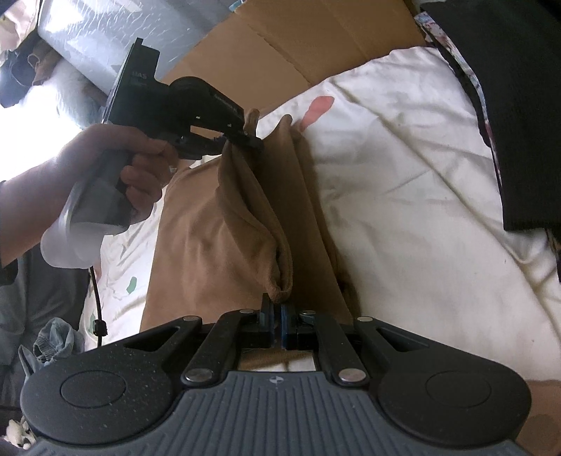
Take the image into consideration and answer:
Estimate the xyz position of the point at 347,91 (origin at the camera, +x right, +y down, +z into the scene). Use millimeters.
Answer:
(94, -200, 308)

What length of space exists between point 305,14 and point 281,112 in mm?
181

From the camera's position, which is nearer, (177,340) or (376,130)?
(177,340)

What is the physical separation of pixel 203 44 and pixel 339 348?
1.707 ft

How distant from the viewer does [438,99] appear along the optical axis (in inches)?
7.90

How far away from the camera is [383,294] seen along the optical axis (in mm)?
162

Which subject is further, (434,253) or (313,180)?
(313,180)

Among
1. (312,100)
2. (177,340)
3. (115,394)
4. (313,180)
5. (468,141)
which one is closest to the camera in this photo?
(115,394)

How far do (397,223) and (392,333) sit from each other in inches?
4.78

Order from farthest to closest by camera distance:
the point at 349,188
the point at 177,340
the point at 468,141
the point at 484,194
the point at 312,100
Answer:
the point at 312,100 → the point at 349,188 → the point at 468,141 → the point at 484,194 → the point at 177,340

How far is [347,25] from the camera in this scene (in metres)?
0.270

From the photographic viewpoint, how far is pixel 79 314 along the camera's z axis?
0.633m

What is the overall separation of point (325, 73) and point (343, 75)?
0.041 meters

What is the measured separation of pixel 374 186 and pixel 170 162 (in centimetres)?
18.0

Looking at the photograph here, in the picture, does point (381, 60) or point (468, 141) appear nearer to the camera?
point (468, 141)

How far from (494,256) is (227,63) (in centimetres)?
49.2

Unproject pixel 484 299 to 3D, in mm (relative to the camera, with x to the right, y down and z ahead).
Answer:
(119, 35, 114)

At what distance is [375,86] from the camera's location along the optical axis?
27.3 centimetres

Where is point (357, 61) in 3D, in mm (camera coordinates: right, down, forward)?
(123, -276, 326)

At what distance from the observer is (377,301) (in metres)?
0.162

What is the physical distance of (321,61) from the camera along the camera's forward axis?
346mm

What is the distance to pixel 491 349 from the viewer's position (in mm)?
98

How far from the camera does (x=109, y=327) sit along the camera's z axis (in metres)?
0.444
